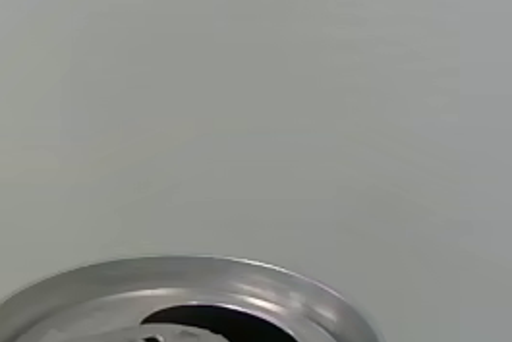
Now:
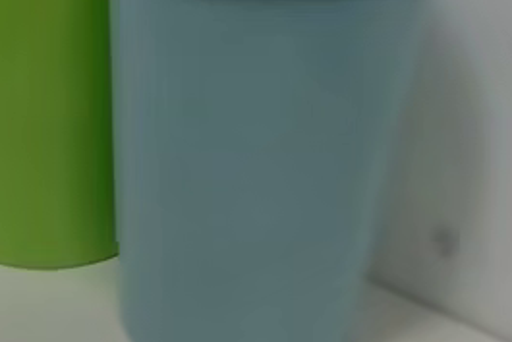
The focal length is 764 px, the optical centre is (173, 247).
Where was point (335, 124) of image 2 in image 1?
out of view
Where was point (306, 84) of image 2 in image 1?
out of view
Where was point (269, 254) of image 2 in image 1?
out of view
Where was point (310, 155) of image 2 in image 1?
out of view
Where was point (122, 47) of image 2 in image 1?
out of view
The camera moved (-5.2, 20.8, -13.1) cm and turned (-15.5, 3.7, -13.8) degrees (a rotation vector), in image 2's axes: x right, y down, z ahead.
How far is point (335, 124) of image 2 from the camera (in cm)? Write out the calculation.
Match in image 1: out of view, so can't triangulate
Depth ≈ 34.5 cm
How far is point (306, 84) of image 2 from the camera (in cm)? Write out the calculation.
Match in image 1: out of view, so can't triangulate
Depth ≈ 32.9 cm
